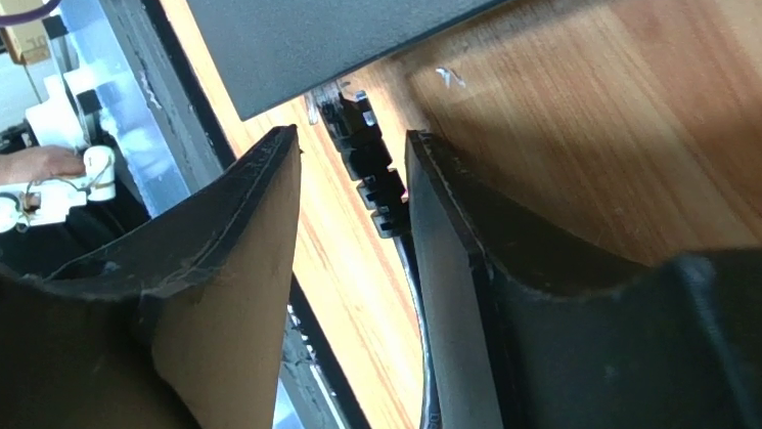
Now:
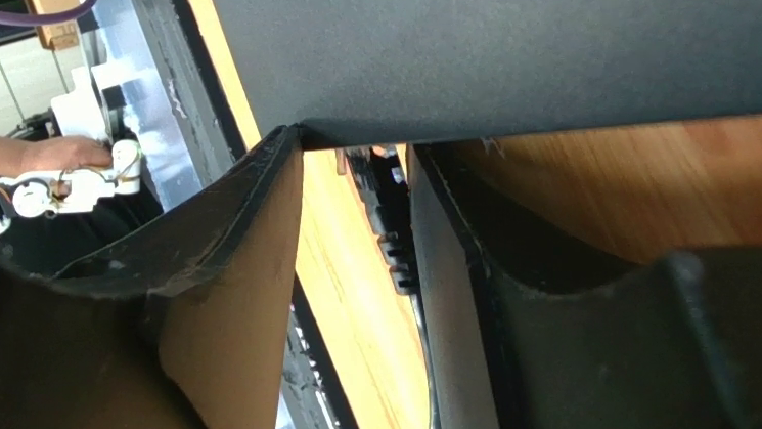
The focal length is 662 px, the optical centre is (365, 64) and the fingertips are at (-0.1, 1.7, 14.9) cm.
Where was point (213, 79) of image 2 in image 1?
[184, 65]
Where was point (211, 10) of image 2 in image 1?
out of view
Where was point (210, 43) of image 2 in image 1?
[178, 28]
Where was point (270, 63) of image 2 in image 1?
[234, 23]
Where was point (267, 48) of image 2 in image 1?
[229, 7]
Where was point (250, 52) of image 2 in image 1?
[214, 18]
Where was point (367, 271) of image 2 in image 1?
[360, 254]
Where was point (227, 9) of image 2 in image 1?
out of view
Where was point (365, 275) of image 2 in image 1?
[358, 258]
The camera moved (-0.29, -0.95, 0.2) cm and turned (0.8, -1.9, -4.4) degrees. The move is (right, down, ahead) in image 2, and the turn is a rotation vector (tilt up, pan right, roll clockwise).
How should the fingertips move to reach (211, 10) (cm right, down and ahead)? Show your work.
In image 1: out of view, so can't triangulate
Depth: about 30.1 cm
Right of the camera = (x - centre x) * depth / focal length = (211 - 365) * 30.1 / 662 = -7.0 cm
Down from the camera = (y - centre y) * depth / focal length = (10 - 64) * 30.1 / 662 = -2.5 cm
Offset = (right, down, depth) - fingertips = (-7.0, -2.5, 30.1) - (-0.1, 1.7, 14.9) = (-6.9, -4.2, 15.2) cm
Between the fingers? no
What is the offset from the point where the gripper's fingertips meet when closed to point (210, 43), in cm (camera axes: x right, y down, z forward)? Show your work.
In image 1: (178, 28)
Lens distortion: small
Corrected for the turn = (178, 28) rotated by (-0.8, 1.9, 4.4) degrees = (205, 24)
Parallax in y = 24 - 43 = -19 px
Pixels from centre = 24 - 64 = -40 px
Depth = (focal length * move down - pixels from centre * move ahead) / parallax = (662 * (-0.95) - (-40) * 0.2) / (-19) = (-628.9 - (-8)) / (-19) = -620.9 / (-19) = 32.7 cm
Right of the camera = (x - centre x) * depth / focal length = (210 - 365) * 32.7 / 662 = -7.7 cm
Down from the camera = (y - centre y) * depth / focal length = (43 - 64) * 32.7 / 662 = -1.0 cm
Offset = (right, down, depth) - fingertips = (-7.7, -1.0, 32.7) - (-0.1, 1.7, 14.9) = (-7.6, -2.7, 17.8) cm
Between the fingers? no
